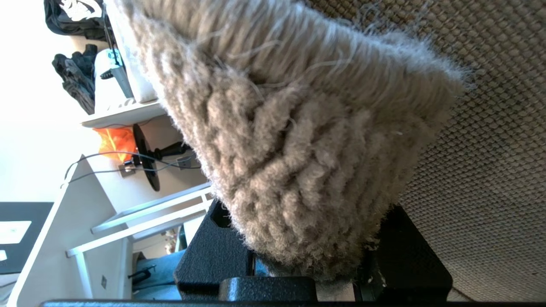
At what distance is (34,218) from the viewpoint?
645mm

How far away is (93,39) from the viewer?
1.072m

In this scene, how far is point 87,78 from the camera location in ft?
3.337

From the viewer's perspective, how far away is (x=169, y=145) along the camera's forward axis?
3.536 ft

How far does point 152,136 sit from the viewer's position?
1.052 meters

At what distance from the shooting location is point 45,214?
25.82 inches

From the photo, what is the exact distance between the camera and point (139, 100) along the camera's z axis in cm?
81.2

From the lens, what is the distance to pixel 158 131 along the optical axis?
1.052 metres

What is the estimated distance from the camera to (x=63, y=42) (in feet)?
3.506
